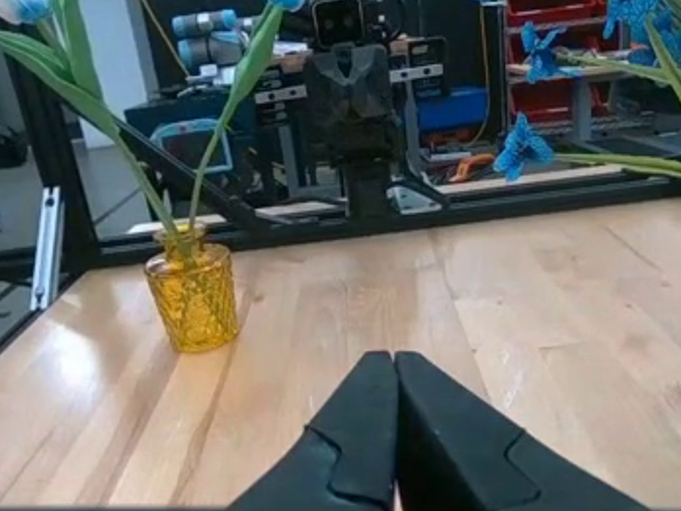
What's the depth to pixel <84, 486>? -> Looks like 38.1 centimetres.
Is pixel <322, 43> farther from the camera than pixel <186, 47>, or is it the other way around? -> Pixel <186, 47> is deeper.
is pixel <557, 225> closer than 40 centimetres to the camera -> No
